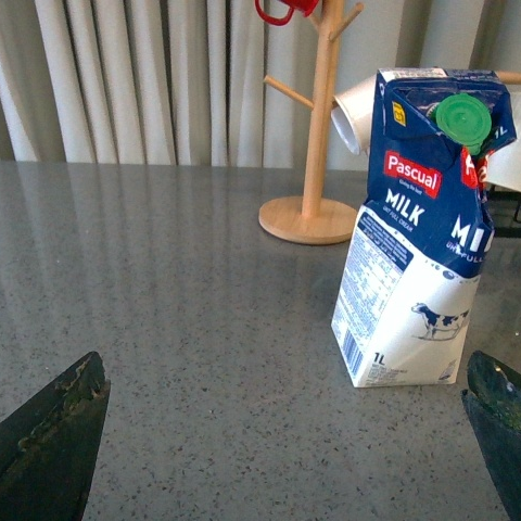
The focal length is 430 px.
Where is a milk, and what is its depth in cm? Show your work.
Location: (419, 228)
Opposite edges: (395, 384), (452, 70)
Size in the image = √((452 − 395)² + (384 − 70)²) = 319 px
Real size ≈ 19.9 cm
Depth = focal length × real size / size in the image = 430 × 19.9 / 319 = 26.8 cm
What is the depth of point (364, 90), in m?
0.46
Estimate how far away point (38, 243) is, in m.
0.48
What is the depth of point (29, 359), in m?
0.32
